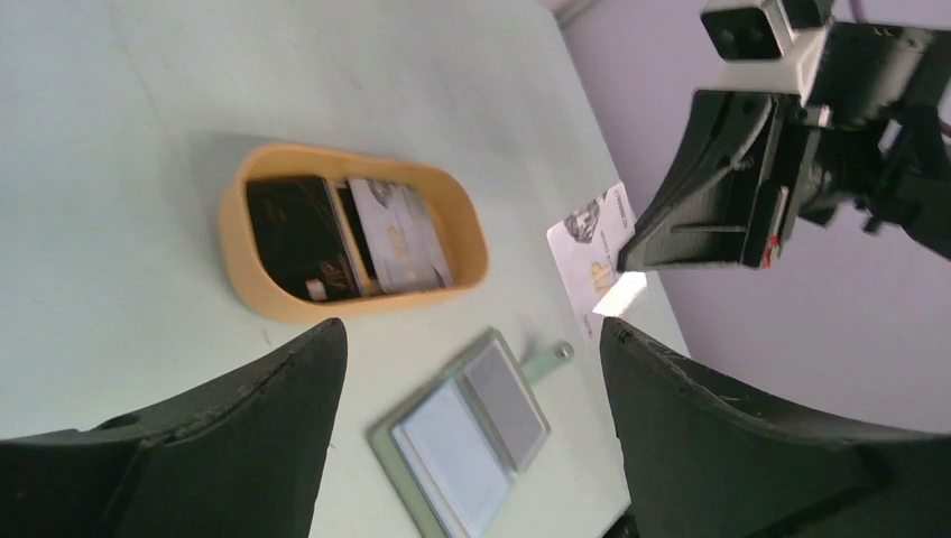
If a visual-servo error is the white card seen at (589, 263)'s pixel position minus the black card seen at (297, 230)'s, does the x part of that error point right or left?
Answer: right
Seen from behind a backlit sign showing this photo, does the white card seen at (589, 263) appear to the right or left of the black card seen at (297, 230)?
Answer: left
